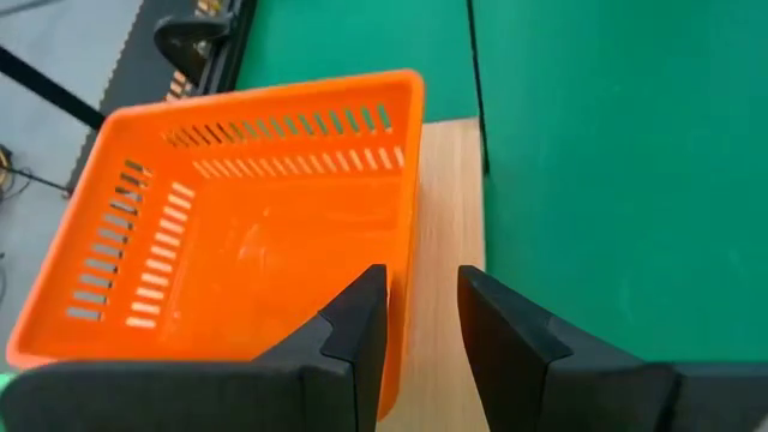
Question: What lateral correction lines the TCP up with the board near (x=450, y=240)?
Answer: right: 0.016 m

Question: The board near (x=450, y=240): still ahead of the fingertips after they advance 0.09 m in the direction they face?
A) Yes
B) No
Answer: B) No

